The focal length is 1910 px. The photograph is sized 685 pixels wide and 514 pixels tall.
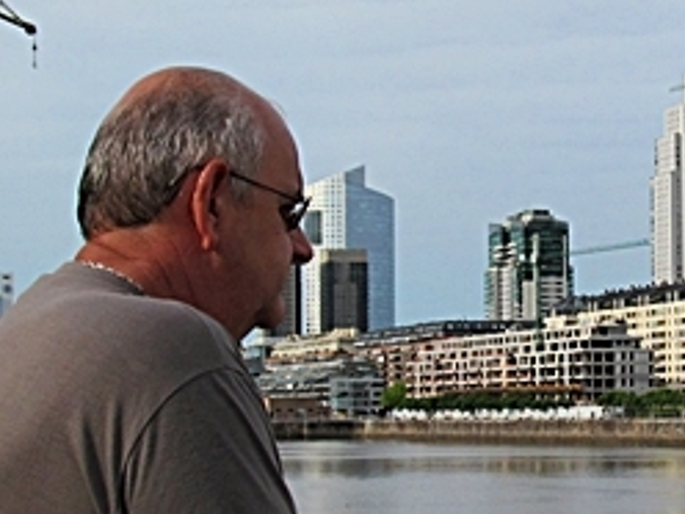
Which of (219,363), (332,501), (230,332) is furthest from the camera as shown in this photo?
(332,501)

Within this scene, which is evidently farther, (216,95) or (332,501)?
(332,501)

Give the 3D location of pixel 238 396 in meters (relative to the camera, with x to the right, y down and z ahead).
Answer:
(-0.12, 0.17, 2.33)

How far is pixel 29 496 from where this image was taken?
7.91ft

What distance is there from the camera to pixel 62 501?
239 centimetres

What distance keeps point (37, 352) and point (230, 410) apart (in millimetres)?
278

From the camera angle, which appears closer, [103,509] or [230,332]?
[103,509]

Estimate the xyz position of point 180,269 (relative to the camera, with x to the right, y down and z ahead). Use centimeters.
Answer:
(-23, 2, 276)

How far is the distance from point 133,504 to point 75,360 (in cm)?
20

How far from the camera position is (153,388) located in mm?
2319

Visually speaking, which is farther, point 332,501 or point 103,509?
point 332,501

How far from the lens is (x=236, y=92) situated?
277cm

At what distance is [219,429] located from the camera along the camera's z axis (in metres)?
2.31

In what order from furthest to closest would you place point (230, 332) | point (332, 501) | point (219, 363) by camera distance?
1. point (332, 501)
2. point (230, 332)
3. point (219, 363)

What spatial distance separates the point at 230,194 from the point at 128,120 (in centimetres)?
18

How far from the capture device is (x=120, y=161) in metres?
2.79

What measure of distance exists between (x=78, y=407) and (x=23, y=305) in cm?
31

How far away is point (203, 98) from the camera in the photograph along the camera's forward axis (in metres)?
2.76

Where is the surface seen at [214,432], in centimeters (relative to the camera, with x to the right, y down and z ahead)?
(-15, 21, 231)

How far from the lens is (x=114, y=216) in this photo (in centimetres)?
280

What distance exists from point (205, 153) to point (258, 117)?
9cm

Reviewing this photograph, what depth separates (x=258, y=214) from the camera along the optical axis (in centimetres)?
280

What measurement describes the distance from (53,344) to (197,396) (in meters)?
0.23
